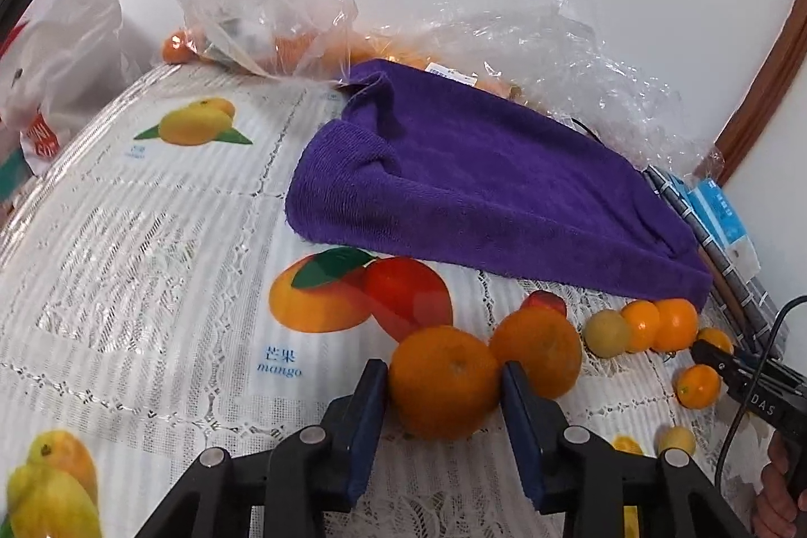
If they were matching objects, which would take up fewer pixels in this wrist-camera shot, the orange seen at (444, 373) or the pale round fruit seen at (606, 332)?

The pale round fruit.

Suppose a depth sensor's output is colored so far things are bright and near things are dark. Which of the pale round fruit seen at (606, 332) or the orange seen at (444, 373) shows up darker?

The orange.

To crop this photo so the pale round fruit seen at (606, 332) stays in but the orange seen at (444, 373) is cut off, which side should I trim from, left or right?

Left.

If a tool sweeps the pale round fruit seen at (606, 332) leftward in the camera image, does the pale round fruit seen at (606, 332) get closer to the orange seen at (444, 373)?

Yes.

